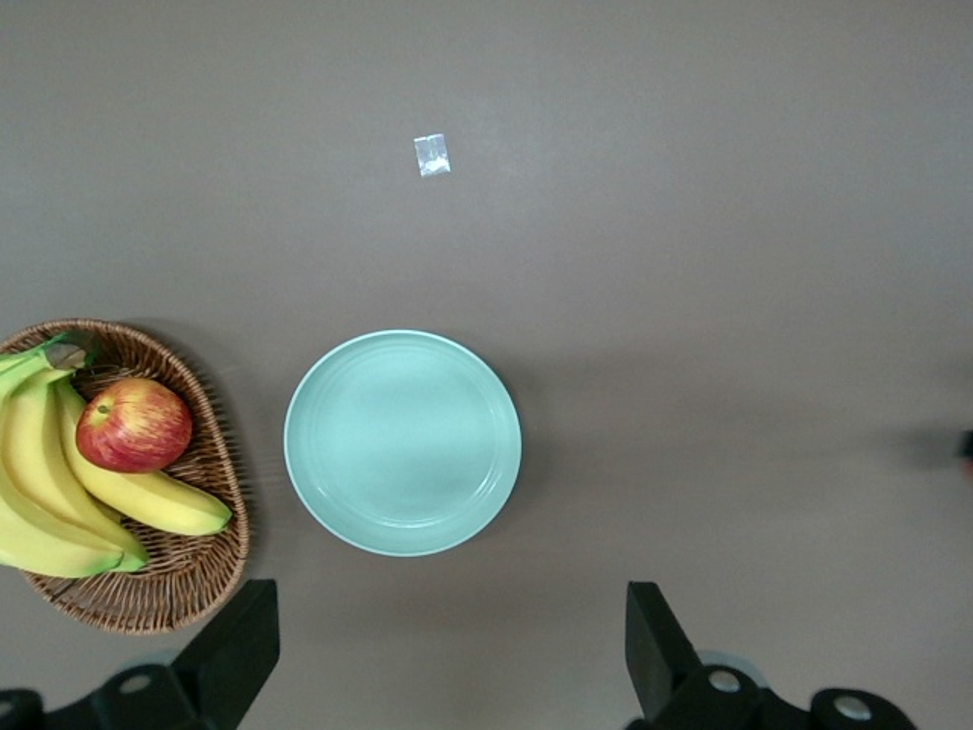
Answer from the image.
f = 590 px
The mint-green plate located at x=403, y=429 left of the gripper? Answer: Yes
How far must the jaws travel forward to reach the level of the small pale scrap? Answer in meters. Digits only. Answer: 0.328
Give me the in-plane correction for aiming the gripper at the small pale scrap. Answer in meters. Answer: 0.039 left and 0.214 up
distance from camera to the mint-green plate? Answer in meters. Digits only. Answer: 0.512
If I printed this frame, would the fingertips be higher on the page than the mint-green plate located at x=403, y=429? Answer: No
